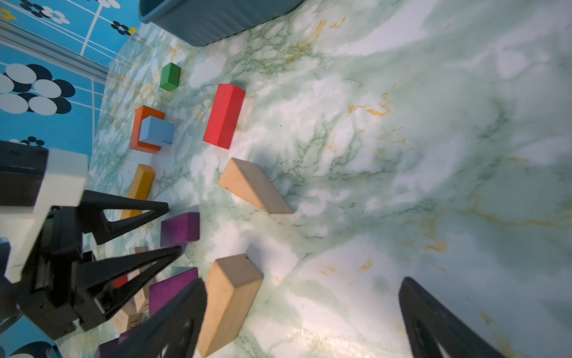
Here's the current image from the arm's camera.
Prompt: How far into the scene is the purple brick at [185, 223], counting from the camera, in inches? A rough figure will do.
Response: 8 inches

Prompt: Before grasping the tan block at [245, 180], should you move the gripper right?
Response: no

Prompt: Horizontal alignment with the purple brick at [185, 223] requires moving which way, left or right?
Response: left

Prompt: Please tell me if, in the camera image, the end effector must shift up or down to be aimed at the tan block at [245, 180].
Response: up

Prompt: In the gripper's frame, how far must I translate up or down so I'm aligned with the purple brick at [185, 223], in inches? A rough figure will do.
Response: 2 inches down

